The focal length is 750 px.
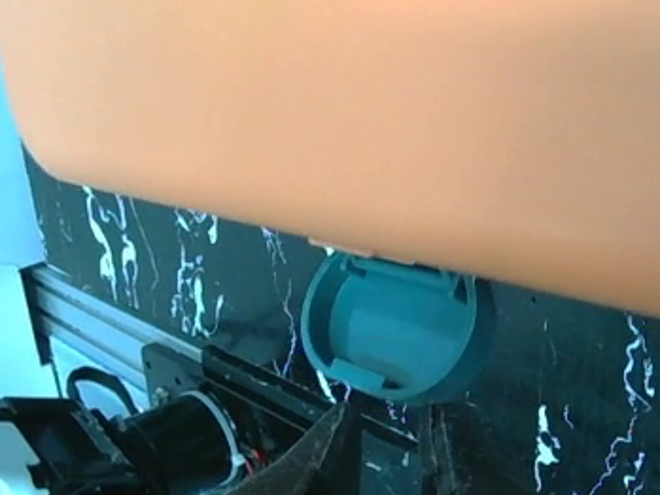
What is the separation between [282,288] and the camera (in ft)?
1.34

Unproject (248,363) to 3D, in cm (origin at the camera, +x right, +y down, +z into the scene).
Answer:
(-4.9, 7.2, 46.0)

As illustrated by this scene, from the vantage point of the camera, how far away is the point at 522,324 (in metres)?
0.29

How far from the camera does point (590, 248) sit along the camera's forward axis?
0.08 meters

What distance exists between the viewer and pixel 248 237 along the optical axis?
1.391ft

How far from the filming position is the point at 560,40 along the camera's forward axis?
8.0 cm

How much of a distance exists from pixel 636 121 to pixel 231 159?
7.4 cm

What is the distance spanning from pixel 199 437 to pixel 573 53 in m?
0.41

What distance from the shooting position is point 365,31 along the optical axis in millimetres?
100

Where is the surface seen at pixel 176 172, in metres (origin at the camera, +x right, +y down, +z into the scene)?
(-0.028, -0.014, 0.147)

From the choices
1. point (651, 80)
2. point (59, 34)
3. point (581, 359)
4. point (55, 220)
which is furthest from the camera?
point (55, 220)

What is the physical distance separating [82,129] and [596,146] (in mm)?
123

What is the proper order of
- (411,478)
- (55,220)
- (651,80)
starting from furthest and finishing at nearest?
(55,220) > (411,478) > (651,80)

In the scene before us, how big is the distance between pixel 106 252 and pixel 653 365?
430 mm

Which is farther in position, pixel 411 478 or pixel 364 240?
pixel 411 478

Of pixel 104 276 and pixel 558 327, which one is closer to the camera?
pixel 558 327

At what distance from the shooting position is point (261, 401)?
1.507 feet

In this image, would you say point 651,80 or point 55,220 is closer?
point 651,80

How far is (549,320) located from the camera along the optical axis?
0.28m

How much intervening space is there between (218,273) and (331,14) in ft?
1.20

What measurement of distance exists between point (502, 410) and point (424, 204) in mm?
226

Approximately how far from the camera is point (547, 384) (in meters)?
0.28

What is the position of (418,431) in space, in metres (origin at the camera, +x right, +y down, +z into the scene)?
(0.042, 0.088, 0.348)
